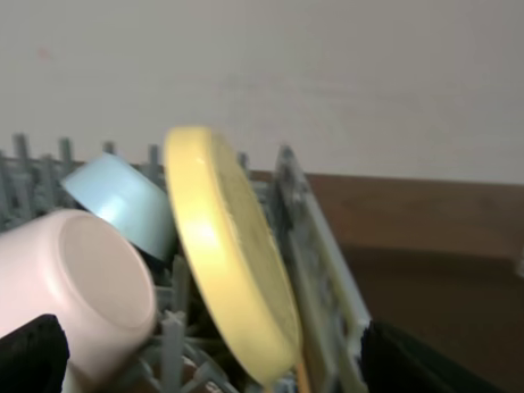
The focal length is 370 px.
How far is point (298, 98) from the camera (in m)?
0.585
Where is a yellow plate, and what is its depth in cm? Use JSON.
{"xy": [240, 274], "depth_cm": 18.1}
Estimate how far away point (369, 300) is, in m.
0.369
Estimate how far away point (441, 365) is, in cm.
6.8
